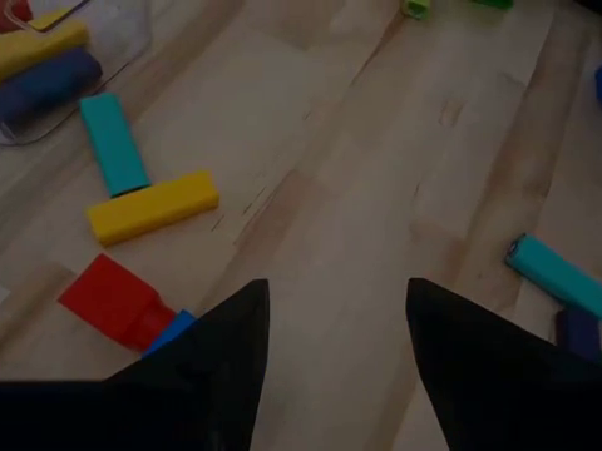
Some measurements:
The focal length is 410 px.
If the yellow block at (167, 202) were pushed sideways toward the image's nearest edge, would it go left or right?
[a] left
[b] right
[a]
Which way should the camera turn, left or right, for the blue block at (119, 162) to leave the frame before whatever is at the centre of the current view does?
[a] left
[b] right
[b]
